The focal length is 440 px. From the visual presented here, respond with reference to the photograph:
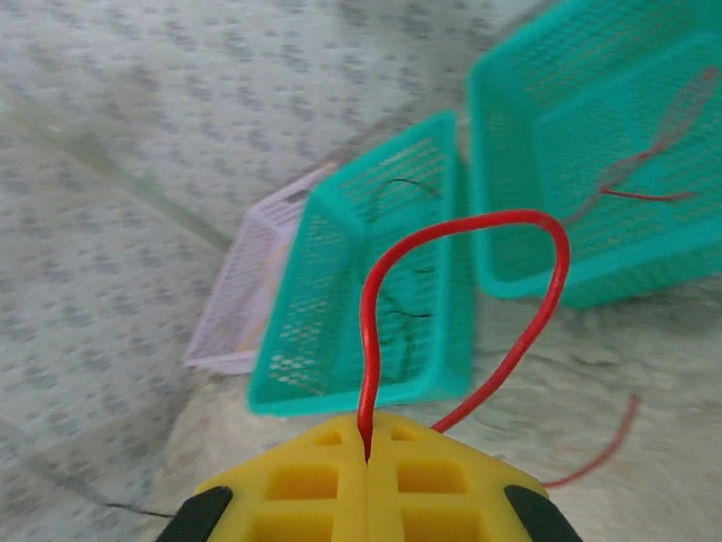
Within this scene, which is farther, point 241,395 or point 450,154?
point 241,395

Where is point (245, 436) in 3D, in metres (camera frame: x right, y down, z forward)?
(-0.171, 0.241, 0.641)

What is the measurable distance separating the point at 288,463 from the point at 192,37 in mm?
725

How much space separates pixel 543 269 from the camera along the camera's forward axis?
16.12 inches

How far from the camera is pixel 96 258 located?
0.84 m

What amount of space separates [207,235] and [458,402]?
2.537 ft

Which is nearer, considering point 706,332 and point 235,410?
point 706,332

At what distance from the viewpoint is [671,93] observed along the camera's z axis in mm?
439

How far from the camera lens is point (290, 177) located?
85.5 cm

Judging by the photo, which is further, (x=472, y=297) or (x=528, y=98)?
(x=528, y=98)

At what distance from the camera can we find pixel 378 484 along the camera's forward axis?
64 millimetres

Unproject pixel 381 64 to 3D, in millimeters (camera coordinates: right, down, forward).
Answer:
(28, -298, 633)

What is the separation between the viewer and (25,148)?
0.80 m

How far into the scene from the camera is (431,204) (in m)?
0.61

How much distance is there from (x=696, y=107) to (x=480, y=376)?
0.33 meters

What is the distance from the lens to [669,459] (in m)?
0.30

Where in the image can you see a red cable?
[370, 373]

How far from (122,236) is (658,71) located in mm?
919
